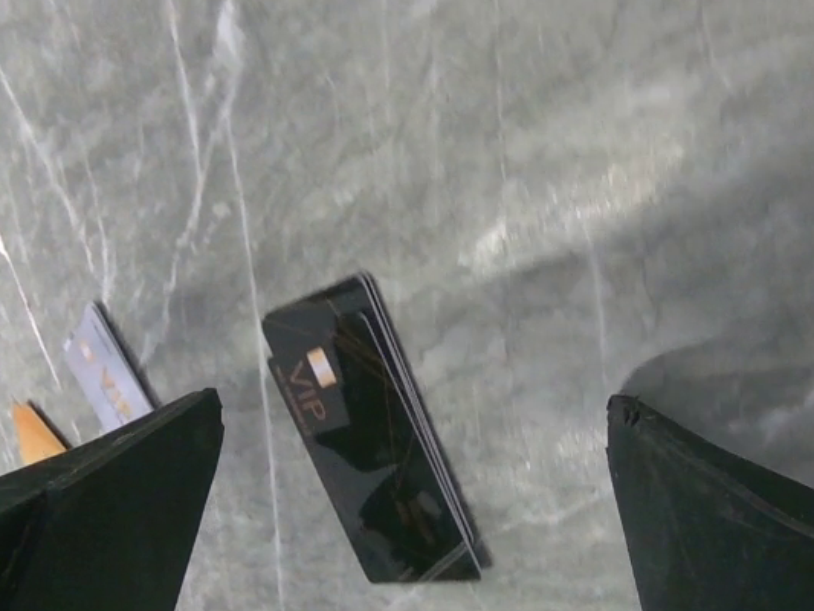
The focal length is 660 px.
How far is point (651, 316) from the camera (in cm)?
14.1
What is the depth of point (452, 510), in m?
0.20
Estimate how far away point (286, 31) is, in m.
0.18
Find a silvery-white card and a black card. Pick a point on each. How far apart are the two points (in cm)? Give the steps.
Silvery-white card: at (92, 352), depth ~ 30.7 cm
Black card: at (388, 484), depth ~ 20.8 cm
Offset across the image ~ 15.0 cm
Depth offset = 30.7 - 20.8 = 9.9 cm
Distance = sqrt(offset across the image**2 + depth offset**2) = sqrt(15.0**2 + 9.9**2) = 18.0 cm
